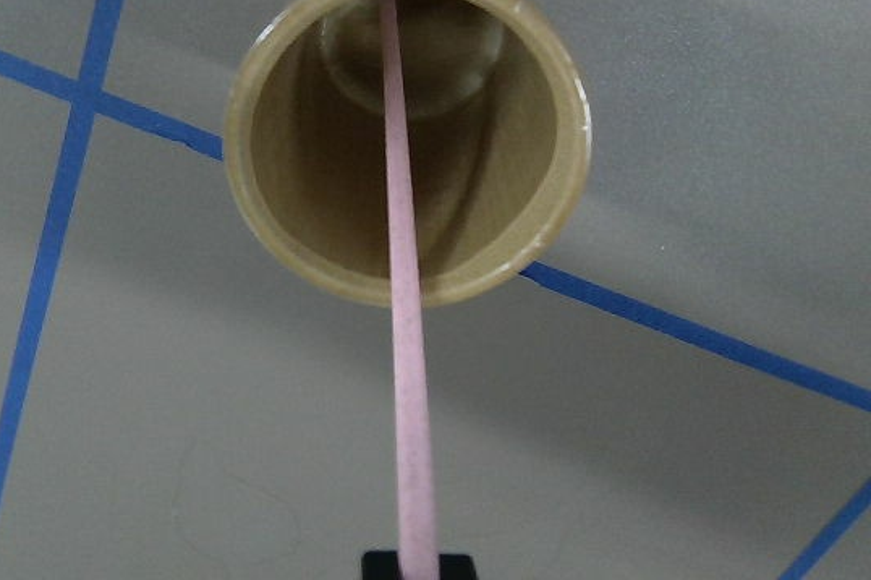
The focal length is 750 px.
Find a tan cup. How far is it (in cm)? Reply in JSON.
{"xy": [462, 86], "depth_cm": 27.9}
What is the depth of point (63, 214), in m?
0.327
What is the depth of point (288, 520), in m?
0.388
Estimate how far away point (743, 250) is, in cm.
30.7
